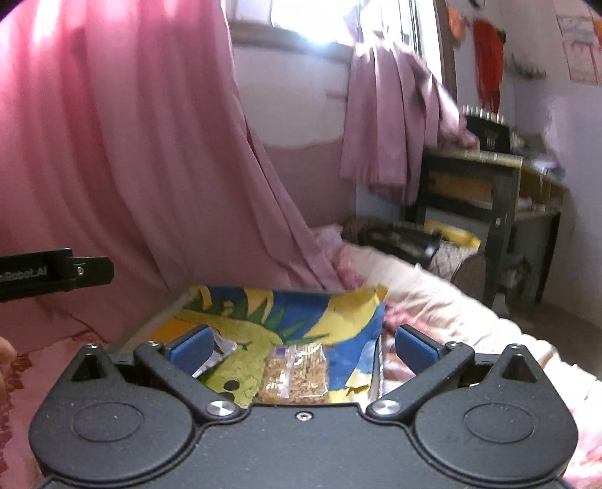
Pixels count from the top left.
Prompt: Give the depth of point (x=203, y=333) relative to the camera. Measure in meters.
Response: 0.11 m

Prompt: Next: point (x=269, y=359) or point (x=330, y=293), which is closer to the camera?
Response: point (x=269, y=359)

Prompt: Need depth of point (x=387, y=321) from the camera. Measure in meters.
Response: 0.39 m

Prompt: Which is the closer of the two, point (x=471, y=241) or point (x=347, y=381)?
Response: point (x=347, y=381)

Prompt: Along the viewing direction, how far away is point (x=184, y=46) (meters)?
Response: 0.40 m

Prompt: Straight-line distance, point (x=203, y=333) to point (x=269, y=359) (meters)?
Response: 0.23 m

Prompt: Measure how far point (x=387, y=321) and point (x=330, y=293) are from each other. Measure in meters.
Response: 0.11 m

